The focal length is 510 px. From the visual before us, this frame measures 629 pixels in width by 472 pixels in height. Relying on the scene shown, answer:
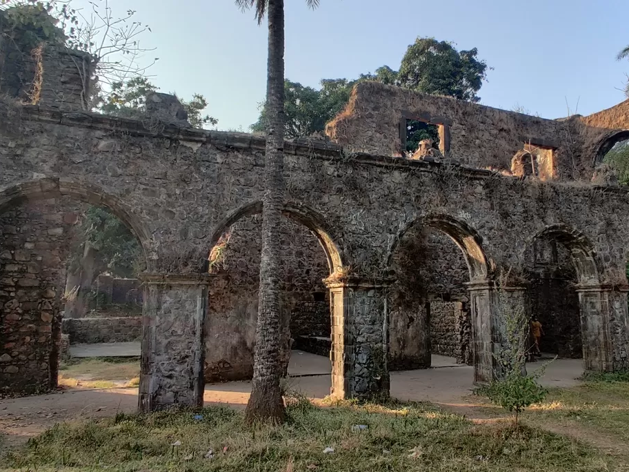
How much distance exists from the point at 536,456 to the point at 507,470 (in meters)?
0.72

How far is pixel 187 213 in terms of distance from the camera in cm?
907

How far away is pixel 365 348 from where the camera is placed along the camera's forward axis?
10.00 m

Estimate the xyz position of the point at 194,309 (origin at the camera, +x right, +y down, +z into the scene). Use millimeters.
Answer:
(-2072, 1263, 8827)

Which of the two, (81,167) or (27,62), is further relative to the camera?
(27,62)

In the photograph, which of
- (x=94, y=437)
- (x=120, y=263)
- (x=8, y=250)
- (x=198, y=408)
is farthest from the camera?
(x=120, y=263)

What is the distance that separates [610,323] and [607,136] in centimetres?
898

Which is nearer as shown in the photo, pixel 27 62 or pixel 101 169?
pixel 101 169

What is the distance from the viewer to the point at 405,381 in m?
13.0

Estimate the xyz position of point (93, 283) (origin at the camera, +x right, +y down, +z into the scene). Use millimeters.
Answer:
(-12965, 2768, 30013)

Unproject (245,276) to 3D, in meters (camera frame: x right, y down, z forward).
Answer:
(-1.78, 1.04, 13.31)

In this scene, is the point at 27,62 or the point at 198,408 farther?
the point at 27,62

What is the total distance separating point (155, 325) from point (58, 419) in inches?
86.7

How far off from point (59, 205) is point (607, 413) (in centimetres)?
1140

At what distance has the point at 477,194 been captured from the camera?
11.6 meters

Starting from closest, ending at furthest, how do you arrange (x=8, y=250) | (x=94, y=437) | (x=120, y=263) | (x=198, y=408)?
1. (x=94, y=437)
2. (x=198, y=408)
3. (x=8, y=250)
4. (x=120, y=263)

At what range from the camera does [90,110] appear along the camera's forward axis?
29.5ft

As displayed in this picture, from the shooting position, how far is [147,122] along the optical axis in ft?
29.4

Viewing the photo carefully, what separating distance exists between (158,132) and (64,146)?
5.08 ft

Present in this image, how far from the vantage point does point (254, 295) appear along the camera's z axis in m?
13.2

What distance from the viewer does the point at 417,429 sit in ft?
24.3

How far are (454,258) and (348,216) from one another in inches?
302

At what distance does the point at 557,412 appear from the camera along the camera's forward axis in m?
9.11
